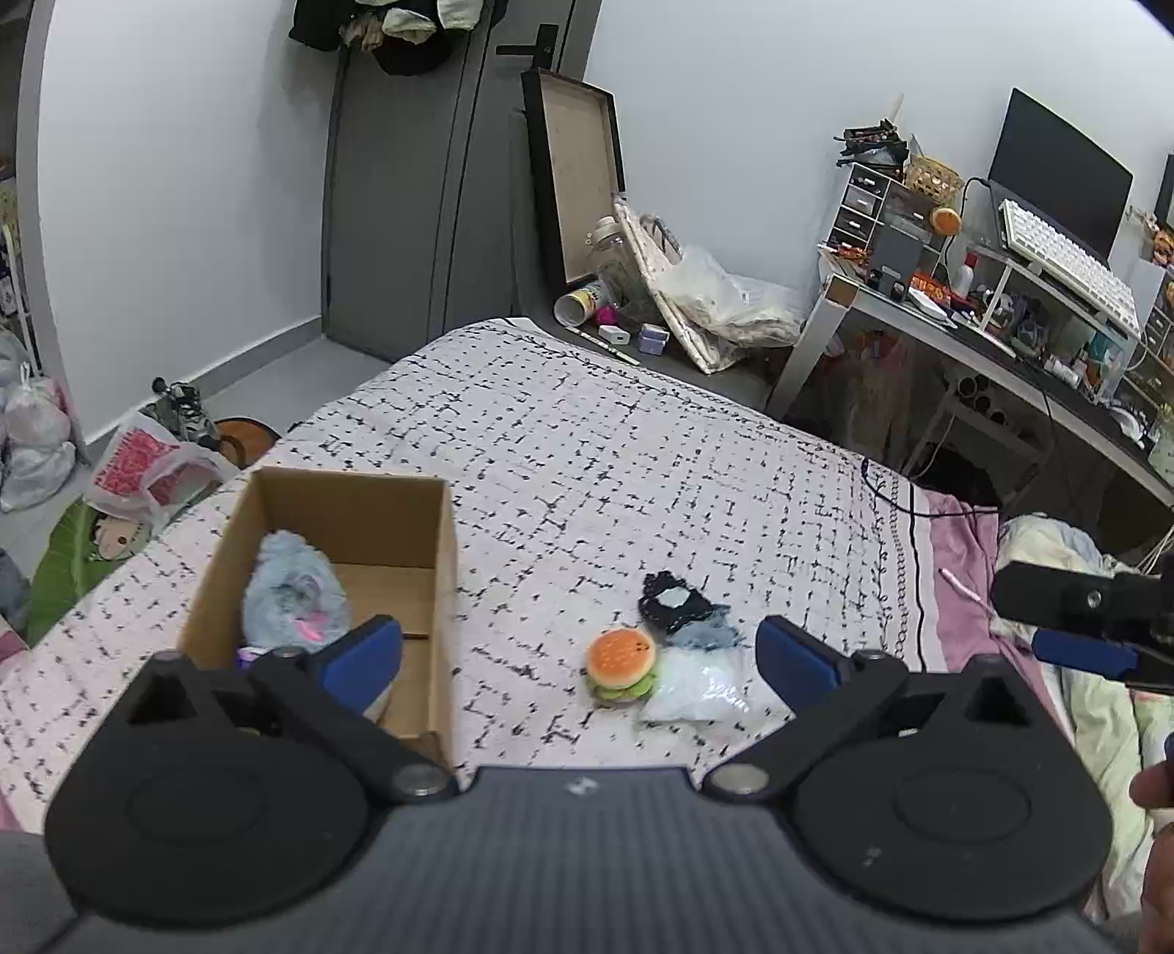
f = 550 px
The real width of the burger plush is roughly 0.05 metres.
The photo places the cardboard box located at (385, 531) at a depth of 0.40 metres.
The range from the camera to the fluffy pale-blue plush toy is 0.32 metres.
The photo places the burger plush at a depth of 0.36 metres.
